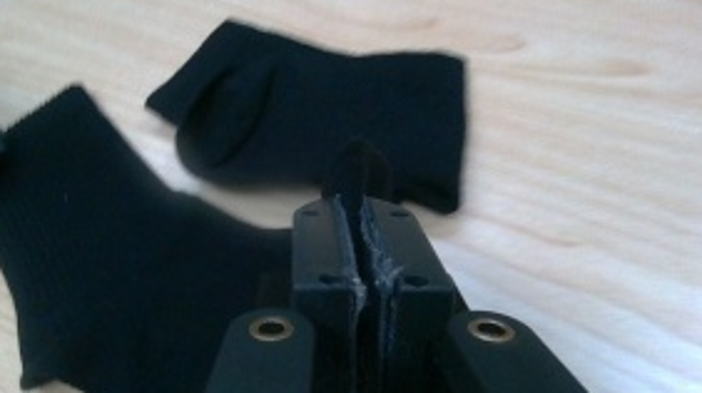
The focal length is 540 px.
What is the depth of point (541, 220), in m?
0.193
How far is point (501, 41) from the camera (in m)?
0.246
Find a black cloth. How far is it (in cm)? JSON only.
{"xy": [272, 100], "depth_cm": 23.8}
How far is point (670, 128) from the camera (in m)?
0.205
